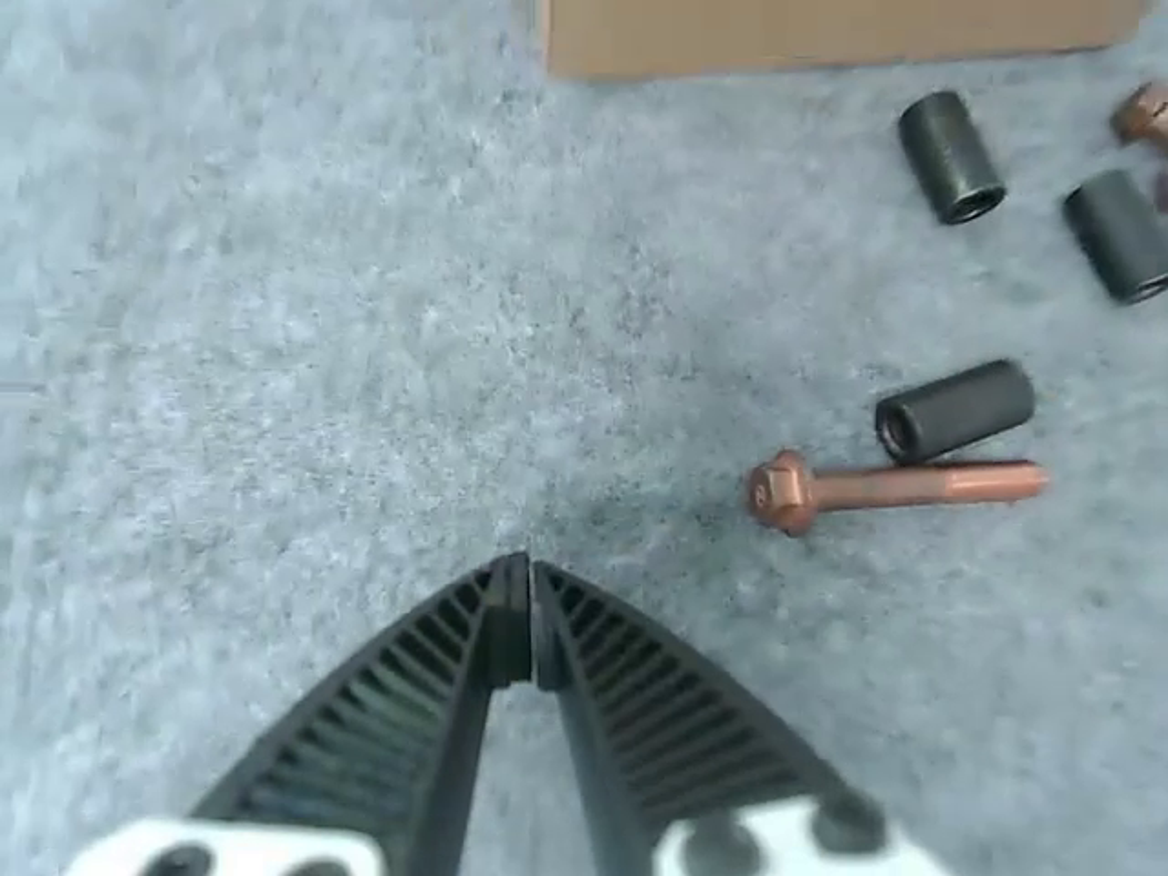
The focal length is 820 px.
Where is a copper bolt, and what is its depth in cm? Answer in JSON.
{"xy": [789, 493], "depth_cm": 18.8}
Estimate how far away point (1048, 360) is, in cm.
22.6
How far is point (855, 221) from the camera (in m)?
0.235
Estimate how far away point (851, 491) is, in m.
0.194
